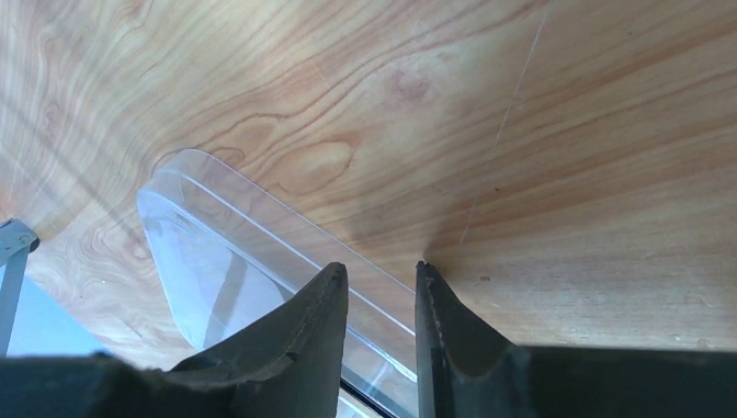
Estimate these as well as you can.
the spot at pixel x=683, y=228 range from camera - 9.1 cm
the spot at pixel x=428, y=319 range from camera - 9.9 cm
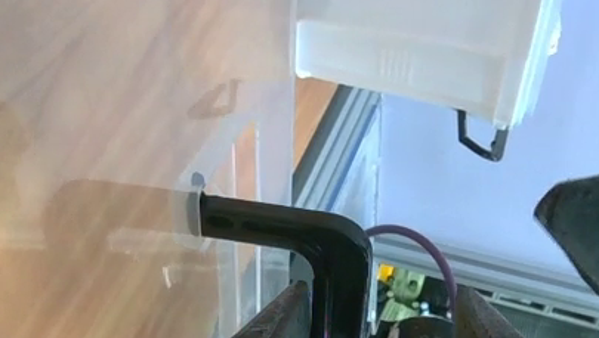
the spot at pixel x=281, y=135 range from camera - 37.2 cm
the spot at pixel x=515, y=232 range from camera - 69.7 cm
